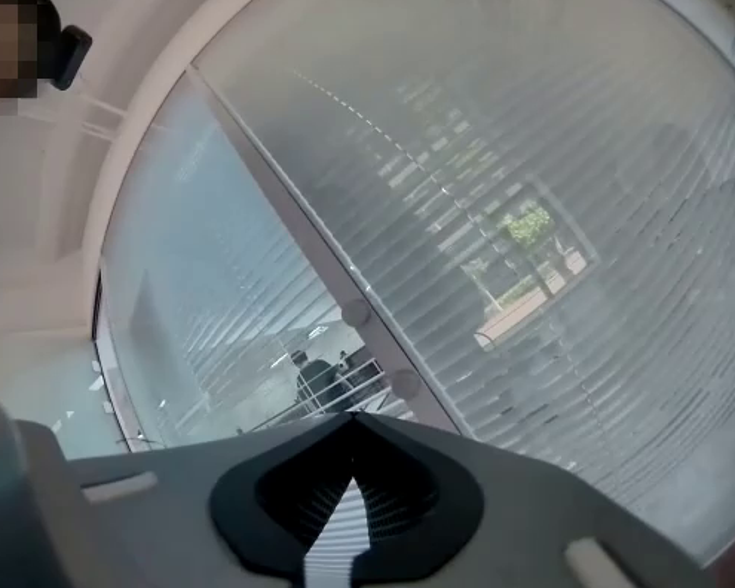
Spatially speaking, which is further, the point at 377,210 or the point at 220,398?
the point at 220,398

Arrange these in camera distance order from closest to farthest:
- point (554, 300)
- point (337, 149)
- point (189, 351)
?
point (554, 300) → point (337, 149) → point (189, 351)

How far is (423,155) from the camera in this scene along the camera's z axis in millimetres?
227

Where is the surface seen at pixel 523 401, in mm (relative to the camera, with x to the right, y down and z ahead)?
(163, 109, 191)

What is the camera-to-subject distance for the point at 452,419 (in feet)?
0.691

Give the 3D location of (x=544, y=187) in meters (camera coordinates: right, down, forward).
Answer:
(0.178, -0.110, 0.184)

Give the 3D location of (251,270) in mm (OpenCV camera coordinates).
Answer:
(-177, -37, 321)

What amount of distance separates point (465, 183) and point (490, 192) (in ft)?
0.090

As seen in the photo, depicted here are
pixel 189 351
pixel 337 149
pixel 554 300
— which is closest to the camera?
pixel 554 300

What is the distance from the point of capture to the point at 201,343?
14.86 inches

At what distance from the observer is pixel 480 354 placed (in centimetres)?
20.9

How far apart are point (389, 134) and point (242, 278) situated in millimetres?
293

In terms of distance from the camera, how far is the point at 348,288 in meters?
0.251

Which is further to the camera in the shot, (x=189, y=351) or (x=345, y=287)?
(x=189, y=351)

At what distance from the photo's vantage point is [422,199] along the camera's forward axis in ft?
0.752

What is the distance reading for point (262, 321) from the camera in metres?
0.314

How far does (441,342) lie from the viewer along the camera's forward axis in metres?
0.222

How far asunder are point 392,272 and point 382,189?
0.097 m

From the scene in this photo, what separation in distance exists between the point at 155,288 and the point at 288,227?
19.63 inches

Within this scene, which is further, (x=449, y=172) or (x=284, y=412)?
(x=284, y=412)

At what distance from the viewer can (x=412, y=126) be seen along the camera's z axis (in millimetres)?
231

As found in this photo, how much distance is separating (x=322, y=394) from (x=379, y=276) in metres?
0.172

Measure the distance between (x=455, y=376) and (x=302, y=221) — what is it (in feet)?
0.838
